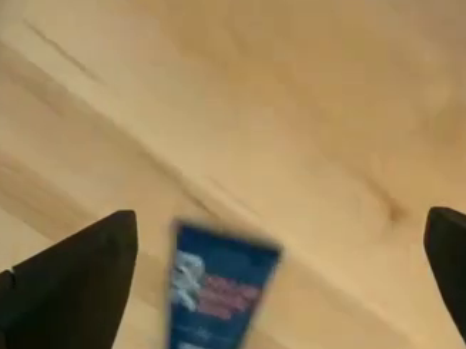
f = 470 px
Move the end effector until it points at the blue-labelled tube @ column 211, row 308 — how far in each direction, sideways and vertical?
left by 2.7 cm and down by 8.0 cm
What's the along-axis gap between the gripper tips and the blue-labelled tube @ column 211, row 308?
7.4 cm
